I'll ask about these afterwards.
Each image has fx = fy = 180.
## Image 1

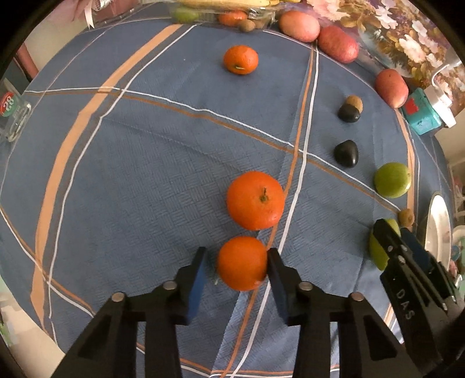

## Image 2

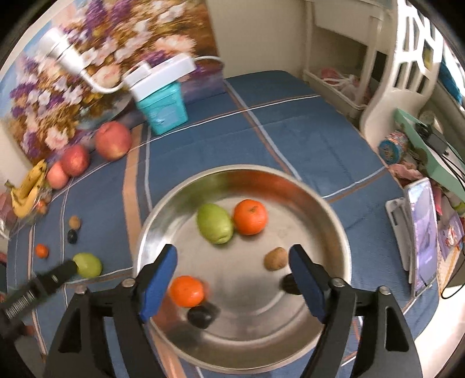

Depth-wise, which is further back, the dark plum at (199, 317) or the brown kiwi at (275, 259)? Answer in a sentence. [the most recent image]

Of the pair the dark plum at (199, 317) and the brown kiwi at (275, 259), the one farther out is the brown kiwi.

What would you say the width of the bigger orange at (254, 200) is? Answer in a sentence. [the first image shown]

The width of the bigger orange at (254, 200) is 38 millimetres.

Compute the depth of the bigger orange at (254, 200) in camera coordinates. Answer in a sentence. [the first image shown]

Along the camera's viewing axis, the bigger orange at (254, 200) is 107 millimetres out.

